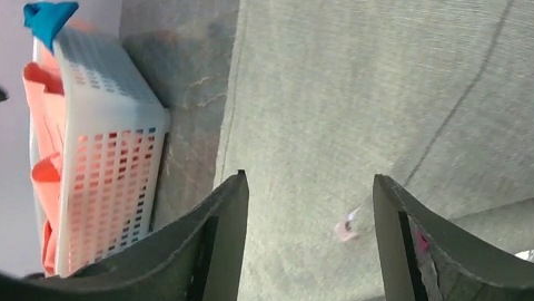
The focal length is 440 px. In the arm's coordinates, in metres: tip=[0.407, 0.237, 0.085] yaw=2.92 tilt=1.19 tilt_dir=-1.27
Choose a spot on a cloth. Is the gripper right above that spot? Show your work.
Cloth: at (455, 30)
Spot straight below the gripper: (433, 179)
Offset right in the image ≈ 0.013 m
Offset up in the image ≈ 0.063 m
Image right, in the arm's axes = (cos(yaw), sin(yaw)) = (cos(2.92), sin(2.92)) = (-0.976, 0.220)
Image up, in the arm's axes = (-sin(yaw), cos(yaw)) = (-0.220, -0.976)
Move = offset right · image right + offset up · image up = 0.013 · (-0.976, 0.220) + 0.063 · (-0.220, -0.976) = (-0.027, -0.059) m
Target = tip + move = (0.407, 0.237) + (-0.027, -0.059) = (0.380, 0.178) m
Length of the move = √((-0.027)² + (-0.059)²) = 0.065 m
Lined up (within 0.02 m)? 0.065 ≥ 0.02, so no
